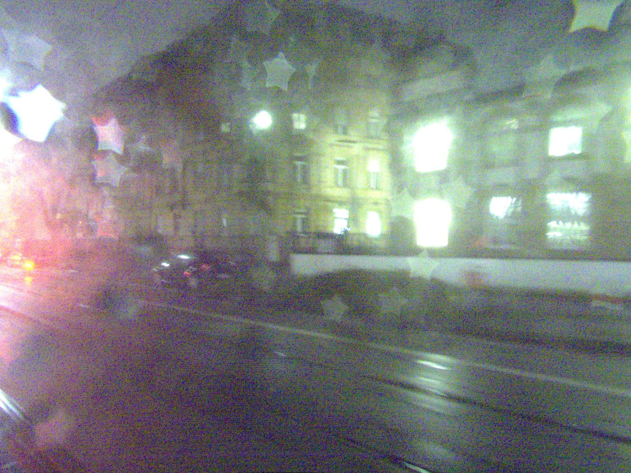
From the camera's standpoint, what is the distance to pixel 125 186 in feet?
127

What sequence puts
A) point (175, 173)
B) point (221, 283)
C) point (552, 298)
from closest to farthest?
1. point (552, 298)
2. point (221, 283)
3. point (175, 173)

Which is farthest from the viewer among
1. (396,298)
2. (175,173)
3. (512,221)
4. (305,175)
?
(175,173)

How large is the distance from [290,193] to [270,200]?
1702 mm

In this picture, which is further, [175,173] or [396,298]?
[175,173]

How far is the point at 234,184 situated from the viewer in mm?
28222

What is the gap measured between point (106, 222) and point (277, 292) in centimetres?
3680

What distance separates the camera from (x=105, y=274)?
68.3 feet

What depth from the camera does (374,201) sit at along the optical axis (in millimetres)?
30768

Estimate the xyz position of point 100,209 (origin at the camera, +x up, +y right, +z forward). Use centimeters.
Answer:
(288, -2376, 4196)

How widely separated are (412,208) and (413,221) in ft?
2.06

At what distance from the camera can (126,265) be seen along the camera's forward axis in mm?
26102

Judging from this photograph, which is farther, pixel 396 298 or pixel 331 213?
pixel 331 213

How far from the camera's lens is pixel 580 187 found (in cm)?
1604

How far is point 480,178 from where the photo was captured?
717 inches

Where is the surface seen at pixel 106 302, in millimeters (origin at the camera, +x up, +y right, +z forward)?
(-1746, -5653, 10257)

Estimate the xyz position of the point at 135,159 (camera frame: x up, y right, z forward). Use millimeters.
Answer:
(7328, -17531, 37118)

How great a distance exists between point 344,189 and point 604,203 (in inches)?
660

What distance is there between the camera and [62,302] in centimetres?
1001

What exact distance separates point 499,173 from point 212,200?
1953cm

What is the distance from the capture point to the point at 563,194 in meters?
16.8

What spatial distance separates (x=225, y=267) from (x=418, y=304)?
292 inches

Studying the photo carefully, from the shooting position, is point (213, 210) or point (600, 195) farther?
point (213, 210)
